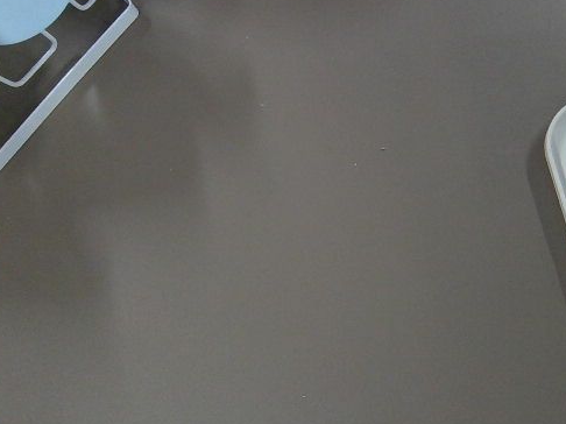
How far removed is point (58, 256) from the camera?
386 mm

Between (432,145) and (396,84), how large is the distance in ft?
0.164

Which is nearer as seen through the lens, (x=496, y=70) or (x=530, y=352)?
(x=530, y=352)

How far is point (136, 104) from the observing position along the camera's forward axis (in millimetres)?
396

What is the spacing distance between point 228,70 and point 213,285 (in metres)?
0.153

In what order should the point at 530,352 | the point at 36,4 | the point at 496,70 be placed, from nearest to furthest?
the point at 36,4, the point at 530,352, the point at 496,70

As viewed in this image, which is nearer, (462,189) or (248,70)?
(462,189)

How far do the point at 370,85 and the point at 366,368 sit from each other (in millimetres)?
193

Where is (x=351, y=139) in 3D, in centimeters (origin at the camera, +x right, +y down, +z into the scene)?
(4.7, -5.1, 37.4)

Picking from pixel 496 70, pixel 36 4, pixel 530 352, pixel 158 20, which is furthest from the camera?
pixel 158 20

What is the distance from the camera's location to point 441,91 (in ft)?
1.218

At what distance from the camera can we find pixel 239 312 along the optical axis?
366 mm

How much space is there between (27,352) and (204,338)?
0.399 feet

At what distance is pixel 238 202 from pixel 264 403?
13.5 centimetres

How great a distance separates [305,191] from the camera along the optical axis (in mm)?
372

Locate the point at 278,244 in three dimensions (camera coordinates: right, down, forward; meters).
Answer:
(-0.003, 0.022, 0.370)

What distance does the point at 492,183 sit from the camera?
358 millimetres

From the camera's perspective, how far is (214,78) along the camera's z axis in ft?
1.285

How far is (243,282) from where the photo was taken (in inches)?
14.51

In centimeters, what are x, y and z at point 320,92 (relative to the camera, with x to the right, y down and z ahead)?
(2.7, -8.4, 38.1)

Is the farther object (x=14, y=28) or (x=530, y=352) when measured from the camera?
(x=530, y=352)

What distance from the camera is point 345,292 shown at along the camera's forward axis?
360 millimetres

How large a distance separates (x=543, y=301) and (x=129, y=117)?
1.018 feet
